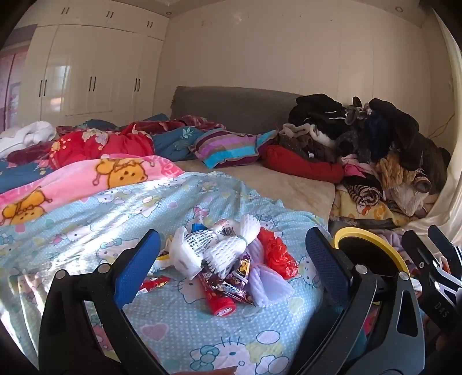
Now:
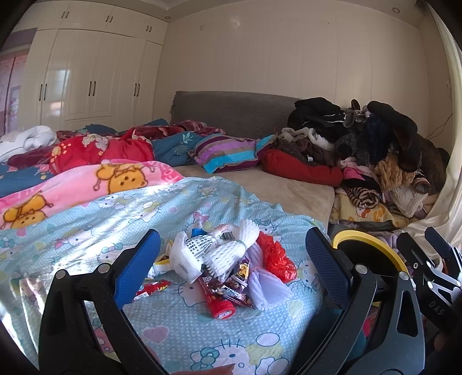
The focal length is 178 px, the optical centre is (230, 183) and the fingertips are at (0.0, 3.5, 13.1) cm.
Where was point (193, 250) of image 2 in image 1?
[193, 246]
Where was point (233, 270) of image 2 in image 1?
[233, 266]
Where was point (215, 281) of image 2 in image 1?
[216, 278]
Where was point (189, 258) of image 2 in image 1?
[189, 254]
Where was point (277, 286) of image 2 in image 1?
[279, 283]
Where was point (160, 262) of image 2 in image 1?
[159, 257]
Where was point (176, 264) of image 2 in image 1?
[175, 260]
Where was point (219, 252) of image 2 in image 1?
[220, 248]
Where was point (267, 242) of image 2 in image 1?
[268, 238]
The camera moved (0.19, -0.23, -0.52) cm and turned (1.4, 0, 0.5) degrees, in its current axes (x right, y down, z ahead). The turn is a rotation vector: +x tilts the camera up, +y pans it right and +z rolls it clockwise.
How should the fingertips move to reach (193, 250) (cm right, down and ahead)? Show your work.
Same point in image 1: (193, 246)
Lens distortion: small
Without the rotation = (193, 246) rotated by (-1.4, 0, -0.5) degrees = (193, 251)
Parallax in y = 251 - 250 = 1 px, too small to triangulate
Depth ~ 26.2 cm
Right of the camera ~ -5.9 cm
Down from the camera ~ 10.5 cm
From the fingertips = (right, down, depth) - fingertips = (-5.9, 10.5, 26.2) - (0.0, 3.5, 13.1) = (-5.9, 7.0, 13.1) cm
Is that point where the fingertips would close? no
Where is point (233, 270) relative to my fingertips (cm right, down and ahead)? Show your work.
Same point in image 1: (233, 266)
Lens distortion: small
Without the rotation = (233, 266) rotated by (-1.4, 0, -0.5) degrees = (234, 271)
Parallax in x = 234 - 233 = 1 px, too small to triangulate
Depth ~ 26.8 cm
Right of the camera ~ 0.4 cm
Down from the camera ~ 14.2 cm
From the fingertips = (right, down, depth) - fingertips = (0.4, 14.2, 26.8) - (0.0, 3.5, 13.1) = (0.4, 10.7, 13.7) cm
Is that point where the fingertips would close? no
